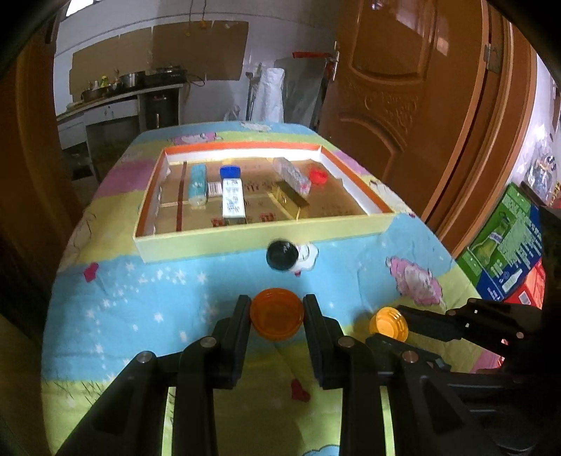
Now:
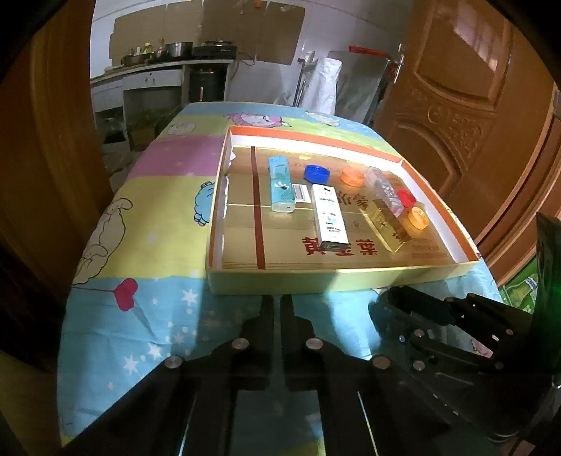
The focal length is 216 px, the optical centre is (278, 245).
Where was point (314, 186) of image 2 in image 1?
[224, 181]
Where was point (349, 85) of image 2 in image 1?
[296, 90]
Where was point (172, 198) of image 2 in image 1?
[122, 208]
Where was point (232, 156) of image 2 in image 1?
[168, 172]
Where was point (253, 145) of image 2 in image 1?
[185, 160]
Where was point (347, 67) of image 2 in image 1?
[294, 73]
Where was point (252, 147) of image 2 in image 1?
[185, 162]
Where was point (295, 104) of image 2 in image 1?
[246, 117]
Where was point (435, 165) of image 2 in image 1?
[377, 148]
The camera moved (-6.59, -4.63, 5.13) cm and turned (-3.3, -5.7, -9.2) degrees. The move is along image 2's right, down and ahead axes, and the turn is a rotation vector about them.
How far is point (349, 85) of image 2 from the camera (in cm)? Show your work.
Same point in image 1: (296, 90)
Lens distortion: too large to triangulate
Depth by eye ≈ 126.4 cm
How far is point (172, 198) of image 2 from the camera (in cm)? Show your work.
Same point in image 1: (122, 208)
Lens distortion: too large to triangulate
Depth by eye ≈ 19.0 cm
